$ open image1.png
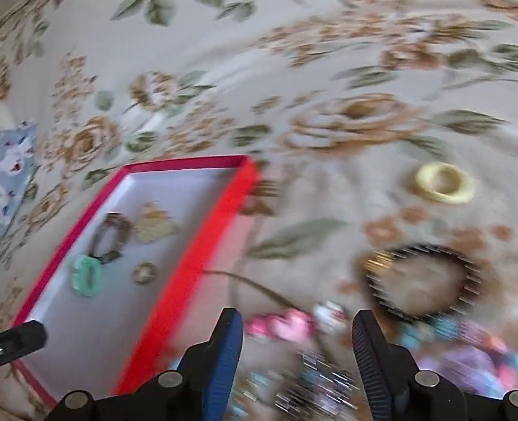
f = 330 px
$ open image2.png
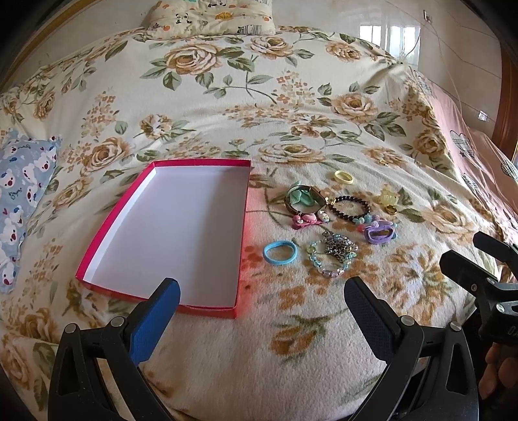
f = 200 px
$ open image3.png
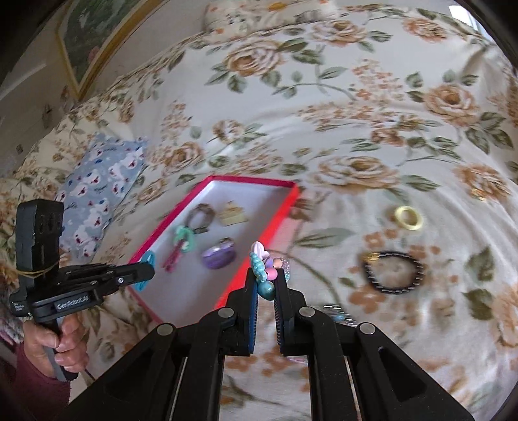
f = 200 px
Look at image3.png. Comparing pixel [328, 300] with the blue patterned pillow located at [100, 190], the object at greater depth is the blue patterned pillow located at [100, 190].
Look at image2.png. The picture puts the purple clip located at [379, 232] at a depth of 274 millimeters.
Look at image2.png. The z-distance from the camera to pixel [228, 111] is 598 millimeters.
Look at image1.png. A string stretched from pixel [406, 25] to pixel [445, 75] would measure 150 millimeters.
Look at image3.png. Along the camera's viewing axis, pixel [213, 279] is 253 millimeters out.
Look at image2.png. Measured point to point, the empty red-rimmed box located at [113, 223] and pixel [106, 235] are 28 millimeters apart.
